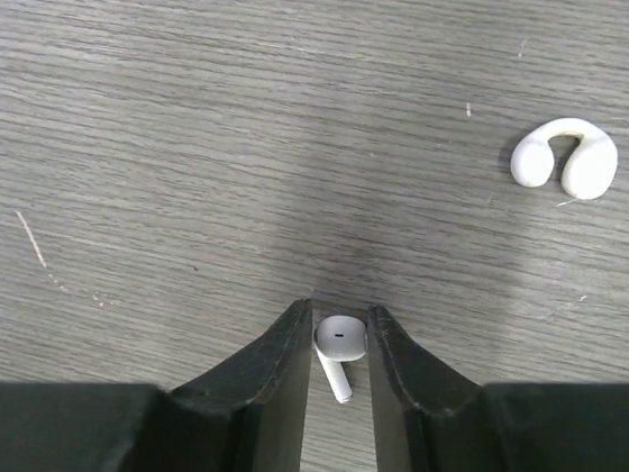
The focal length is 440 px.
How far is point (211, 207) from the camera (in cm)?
15.5
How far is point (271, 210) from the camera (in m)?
0.151
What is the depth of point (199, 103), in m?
0.150
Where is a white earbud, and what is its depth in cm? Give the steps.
Pixel: (590, 169)
Opposite edges: (518, 144), (616, 167)
Size in pixels = sqrt((616 - 518)^2 + (167 - 144)^2) = 101 px
Actual size ≈ 2.7 cm
Distance = focal length * actual size / size in pixels = 440 * 2.7 / 101 = 11.8 cm
